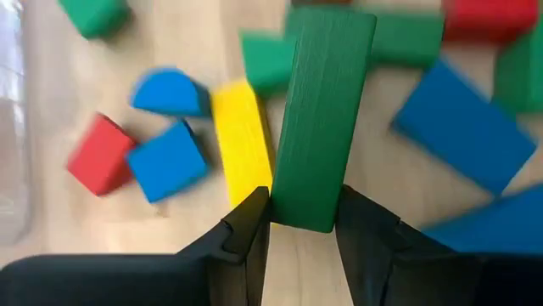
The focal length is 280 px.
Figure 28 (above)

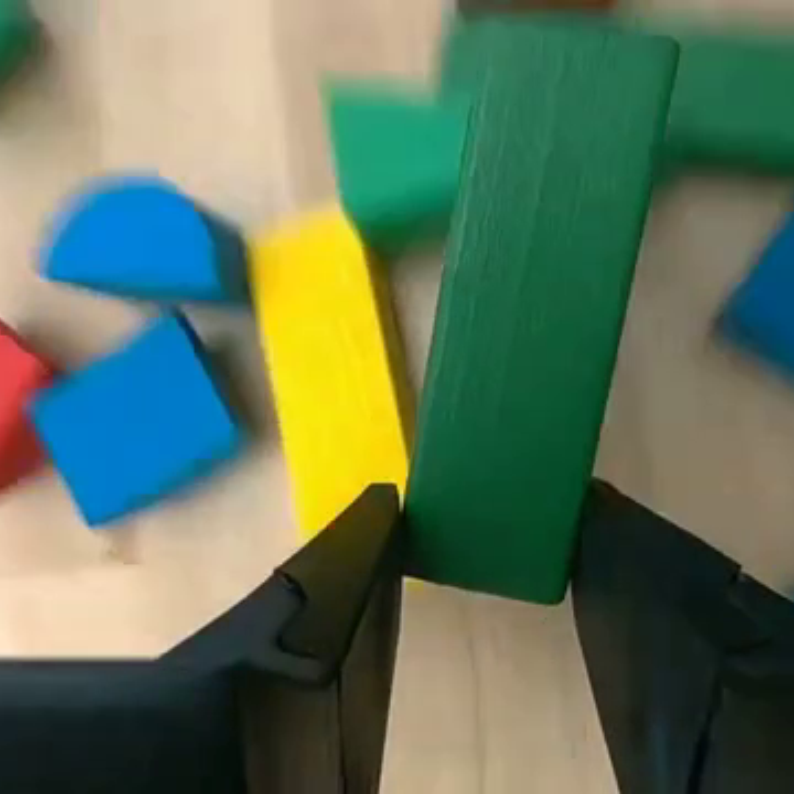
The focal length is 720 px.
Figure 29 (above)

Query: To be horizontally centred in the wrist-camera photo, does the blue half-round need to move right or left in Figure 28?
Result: right
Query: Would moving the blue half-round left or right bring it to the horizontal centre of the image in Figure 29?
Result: right
